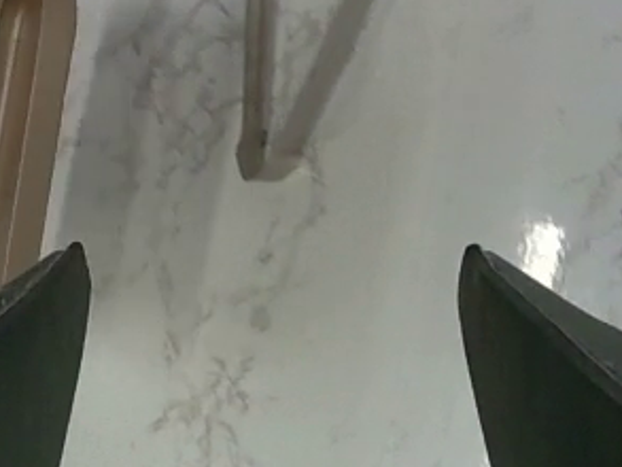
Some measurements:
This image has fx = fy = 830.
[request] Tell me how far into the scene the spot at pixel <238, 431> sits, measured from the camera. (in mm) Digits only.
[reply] 416
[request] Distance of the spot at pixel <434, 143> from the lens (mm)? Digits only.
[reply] 361
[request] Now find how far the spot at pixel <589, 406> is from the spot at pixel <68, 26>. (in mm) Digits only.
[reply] 259
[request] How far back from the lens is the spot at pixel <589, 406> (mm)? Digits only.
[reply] 90
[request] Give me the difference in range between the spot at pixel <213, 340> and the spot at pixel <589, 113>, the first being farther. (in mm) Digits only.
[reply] 103
